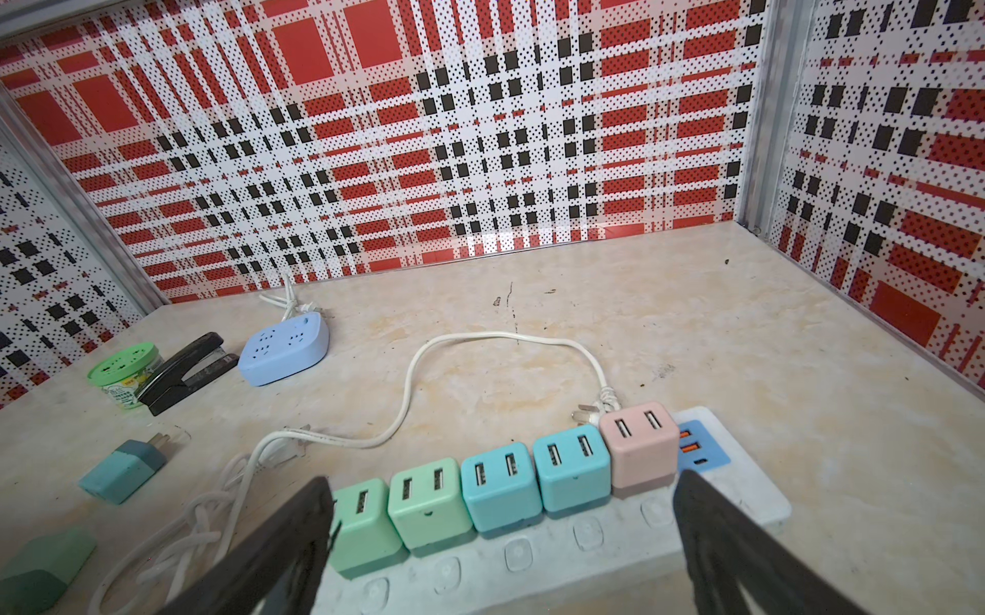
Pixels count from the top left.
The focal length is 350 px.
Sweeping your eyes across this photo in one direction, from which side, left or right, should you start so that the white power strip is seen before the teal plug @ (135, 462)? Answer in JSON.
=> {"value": "right"}
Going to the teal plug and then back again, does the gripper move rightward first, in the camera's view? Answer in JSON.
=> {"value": "no"}
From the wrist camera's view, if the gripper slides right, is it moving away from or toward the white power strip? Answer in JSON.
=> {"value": "toward"}
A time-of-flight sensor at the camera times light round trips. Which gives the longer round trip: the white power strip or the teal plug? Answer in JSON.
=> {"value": "the teal plug"}
